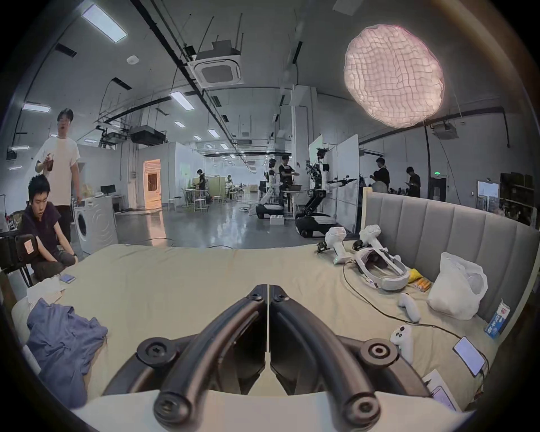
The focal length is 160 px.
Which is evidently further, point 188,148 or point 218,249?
point 188,148

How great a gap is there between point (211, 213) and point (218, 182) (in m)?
1.992

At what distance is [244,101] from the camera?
553.2 centimetres

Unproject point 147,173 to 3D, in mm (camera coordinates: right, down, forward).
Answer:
(-5595, -1943, 5704)

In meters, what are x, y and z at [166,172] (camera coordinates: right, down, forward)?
(-4.386, -1.849, 5.717)

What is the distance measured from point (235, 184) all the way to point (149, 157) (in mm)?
4222

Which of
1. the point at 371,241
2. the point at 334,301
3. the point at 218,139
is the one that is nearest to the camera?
the point at 334,301

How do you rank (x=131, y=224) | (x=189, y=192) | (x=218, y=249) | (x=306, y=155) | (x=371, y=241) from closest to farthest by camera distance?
1. (x=371, y=241)
2. (x=218, y=249)
3. (x=131, y=224)
4. (x=306, y=155)
5. (x=189, y=192)

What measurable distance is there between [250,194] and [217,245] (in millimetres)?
4336

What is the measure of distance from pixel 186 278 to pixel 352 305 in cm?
65.3

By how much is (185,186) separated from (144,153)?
2.614 meters

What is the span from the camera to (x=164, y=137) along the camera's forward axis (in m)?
5.459

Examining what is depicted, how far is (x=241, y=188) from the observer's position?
642.3 cm

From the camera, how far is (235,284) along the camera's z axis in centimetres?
58.4

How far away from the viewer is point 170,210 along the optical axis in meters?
5.247

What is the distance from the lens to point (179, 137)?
6050 mm

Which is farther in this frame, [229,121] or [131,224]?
[229,121]

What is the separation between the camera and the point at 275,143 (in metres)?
6.664

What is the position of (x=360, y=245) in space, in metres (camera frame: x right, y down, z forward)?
(0.538, 0.176, 0.848)

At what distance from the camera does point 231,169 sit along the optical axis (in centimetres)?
656.4

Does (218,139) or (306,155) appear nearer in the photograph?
(306,155)

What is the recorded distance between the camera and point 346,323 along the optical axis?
36.8cm

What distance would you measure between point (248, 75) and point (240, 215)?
463.4 cm
